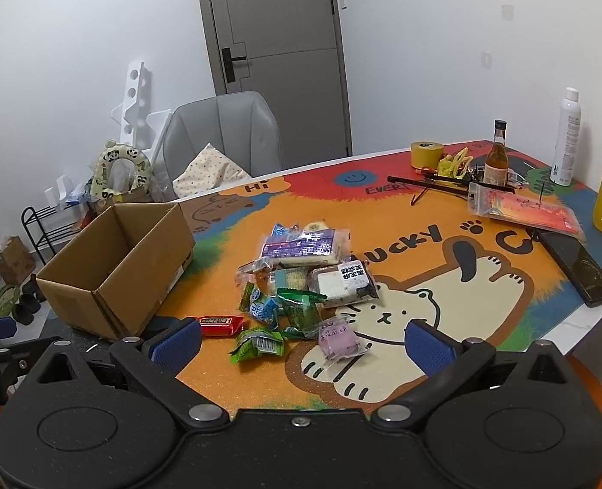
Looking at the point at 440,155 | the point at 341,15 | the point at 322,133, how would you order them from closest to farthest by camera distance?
1. the point at 440,155
2. the point at 341,15
3. the point at 322,133

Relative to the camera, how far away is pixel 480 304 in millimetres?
350

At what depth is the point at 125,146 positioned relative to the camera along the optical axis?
1.590 metres

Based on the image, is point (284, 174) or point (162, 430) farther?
point (284, 174)

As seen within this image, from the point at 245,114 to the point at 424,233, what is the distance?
0.972 metres

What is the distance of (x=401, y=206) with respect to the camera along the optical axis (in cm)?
57.1

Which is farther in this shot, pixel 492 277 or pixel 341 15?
pixel 341 15

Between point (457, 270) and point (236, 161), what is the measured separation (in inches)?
42.18

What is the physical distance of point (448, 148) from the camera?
0.819 m

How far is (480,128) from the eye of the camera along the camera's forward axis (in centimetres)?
96.2

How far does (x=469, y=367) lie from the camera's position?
7.2cm

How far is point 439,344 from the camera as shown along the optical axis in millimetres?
101

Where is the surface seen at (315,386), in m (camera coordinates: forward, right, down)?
(0.299, 0.014, 0.141)

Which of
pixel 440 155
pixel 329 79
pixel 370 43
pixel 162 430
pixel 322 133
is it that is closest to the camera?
pixel 162 430

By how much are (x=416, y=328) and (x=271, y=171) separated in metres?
1.165

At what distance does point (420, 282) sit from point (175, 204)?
1.208ft

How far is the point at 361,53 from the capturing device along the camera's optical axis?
1.673 meters

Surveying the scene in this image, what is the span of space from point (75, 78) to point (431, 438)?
7.890 feet

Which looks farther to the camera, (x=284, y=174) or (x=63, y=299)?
(x=284, y=174)

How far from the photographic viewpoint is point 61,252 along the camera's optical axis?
0.389 metres

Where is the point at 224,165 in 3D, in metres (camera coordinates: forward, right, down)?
(1.219, -0.302, -0.312)

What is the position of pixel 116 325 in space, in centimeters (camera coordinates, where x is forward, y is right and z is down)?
(33.1, -22.0, 9.7)

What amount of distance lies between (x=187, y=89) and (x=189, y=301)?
1.865 m
